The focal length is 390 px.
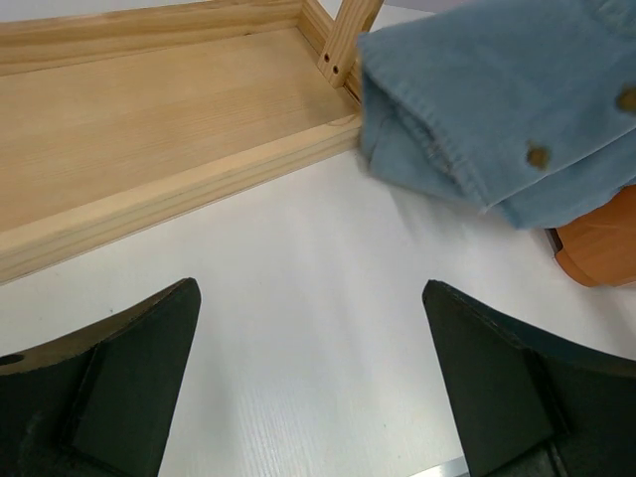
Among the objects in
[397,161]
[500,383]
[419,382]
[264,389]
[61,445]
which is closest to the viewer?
[61,445]

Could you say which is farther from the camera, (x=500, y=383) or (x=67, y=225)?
(x=67, y=225)

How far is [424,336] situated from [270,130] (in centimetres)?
30.1

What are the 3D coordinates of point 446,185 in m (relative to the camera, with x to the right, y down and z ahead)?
(0.148, -0.066, 0.451)

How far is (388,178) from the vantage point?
489 millimetres

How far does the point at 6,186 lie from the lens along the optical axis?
349mm

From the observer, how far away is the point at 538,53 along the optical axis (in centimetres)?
36.4

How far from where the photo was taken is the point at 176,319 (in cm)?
12.5

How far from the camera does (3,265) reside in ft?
0.984

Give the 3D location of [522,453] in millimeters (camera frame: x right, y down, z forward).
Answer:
(44, 45, 82)

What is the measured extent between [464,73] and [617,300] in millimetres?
405

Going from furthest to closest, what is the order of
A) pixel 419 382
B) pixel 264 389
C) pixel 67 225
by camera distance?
1. pixel 419 382
2. pixel 264 389
3. pixel 67 225

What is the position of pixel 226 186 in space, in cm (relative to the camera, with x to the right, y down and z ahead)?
(-9.7, -5.8, 40.0)

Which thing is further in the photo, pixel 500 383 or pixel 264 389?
pixel 264 389

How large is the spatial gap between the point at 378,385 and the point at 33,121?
43.2cm

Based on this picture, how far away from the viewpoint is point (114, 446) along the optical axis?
3.46 inches

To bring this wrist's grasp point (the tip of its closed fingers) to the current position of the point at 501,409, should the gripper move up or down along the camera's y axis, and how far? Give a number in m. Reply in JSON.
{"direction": "down", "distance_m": 0.020}

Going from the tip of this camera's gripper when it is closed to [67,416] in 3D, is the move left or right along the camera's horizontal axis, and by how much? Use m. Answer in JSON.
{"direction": "left", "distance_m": 0.045}

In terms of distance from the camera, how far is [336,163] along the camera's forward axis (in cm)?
49.2

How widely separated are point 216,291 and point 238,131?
0.198m

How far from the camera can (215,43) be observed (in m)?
0.509

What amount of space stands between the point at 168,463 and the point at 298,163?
0.320 m

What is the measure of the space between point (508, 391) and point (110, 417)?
9.0 centimetres

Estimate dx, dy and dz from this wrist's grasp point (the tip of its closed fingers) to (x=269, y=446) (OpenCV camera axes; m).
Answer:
(-0.041, 0.155, 0.179)

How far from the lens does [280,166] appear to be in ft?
1.429

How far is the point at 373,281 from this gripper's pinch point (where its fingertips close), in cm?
29.0

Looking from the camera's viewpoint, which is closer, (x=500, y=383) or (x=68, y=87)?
(x=500, y=383)
